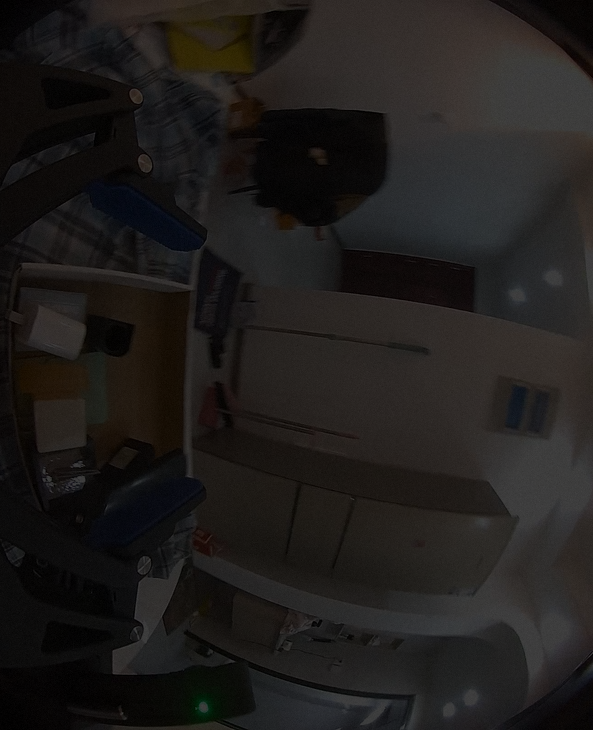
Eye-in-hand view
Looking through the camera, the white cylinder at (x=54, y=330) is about 12.9 centimeters away.
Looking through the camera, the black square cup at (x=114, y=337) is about 20.7 centimeters away.
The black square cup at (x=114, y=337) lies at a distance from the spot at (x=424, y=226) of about 347.4 centimeters.
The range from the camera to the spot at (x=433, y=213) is 234.3 centimeters.
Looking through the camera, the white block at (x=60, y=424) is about 16.9 centimeters away.
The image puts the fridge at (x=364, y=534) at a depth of 105.8 centimeters.
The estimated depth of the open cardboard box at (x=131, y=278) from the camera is 20.1 centimeters.
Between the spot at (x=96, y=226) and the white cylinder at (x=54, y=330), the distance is 12.2 centimeters.
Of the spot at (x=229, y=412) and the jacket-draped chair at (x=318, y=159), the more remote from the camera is the spot at (x=229, y=412).
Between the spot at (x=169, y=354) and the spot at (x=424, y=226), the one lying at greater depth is the spot at (x=424, y=226).
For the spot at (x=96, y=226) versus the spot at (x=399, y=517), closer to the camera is the spot at (x=96, y=226).
